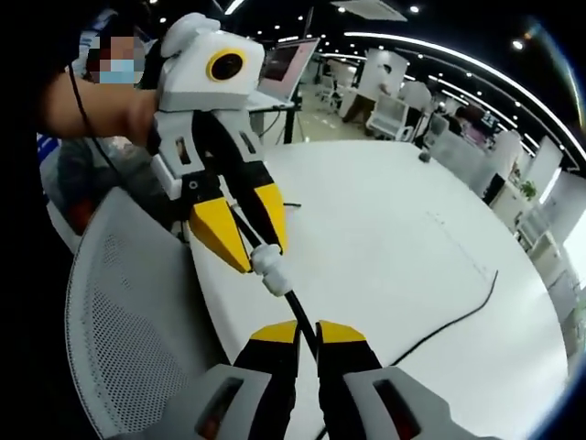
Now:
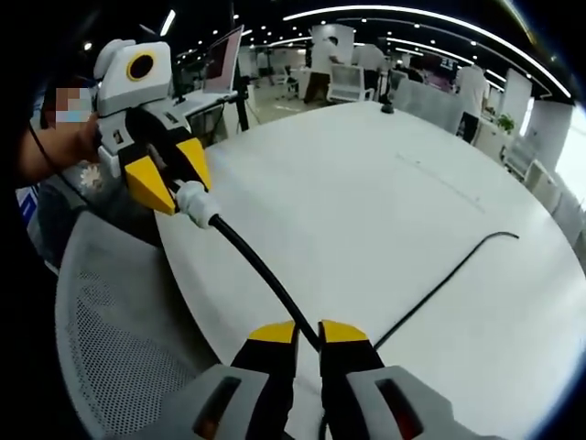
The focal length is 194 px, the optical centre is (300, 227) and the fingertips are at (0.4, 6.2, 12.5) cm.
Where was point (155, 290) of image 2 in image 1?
[175, 283]
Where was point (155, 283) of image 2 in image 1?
[176, 277]
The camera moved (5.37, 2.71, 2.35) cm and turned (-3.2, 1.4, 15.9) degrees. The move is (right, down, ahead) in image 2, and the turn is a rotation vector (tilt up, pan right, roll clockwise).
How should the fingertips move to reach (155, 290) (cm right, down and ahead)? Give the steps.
In image 1: (175, 283)
Lens distortion: too large to triangulate
Depth by eye ≈ 22.0 cm
Right of the camera ≈ -21.9 cm
Down from the camera ≈ 9.4 cm
From the fingertips = (right, down, depth) - fingertips = (-21.9, 9.4, 22.0) - (0.4, 6.2, 12.5) = (-22.3, 3.2, 9.5) cm
If I closed now, would that point be between the fingertips? no
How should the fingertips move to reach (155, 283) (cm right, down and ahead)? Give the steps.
In image 1: (176, 277)
Lens distortion: too large to triangulate
Depth by eye ≈ 22.9 cm
Right of the camera ≈ -22.6 cm
Down from the camera ≈ 8.7 cm
From the fingertips = (right, down, depth) - fingertips = (-22.6, 8.7, 22.9) - (0.4, 6.2, 12.5) = (-23.0, 2.5, 10.4) cm
If I closed now, would that point be between the fingertips? no
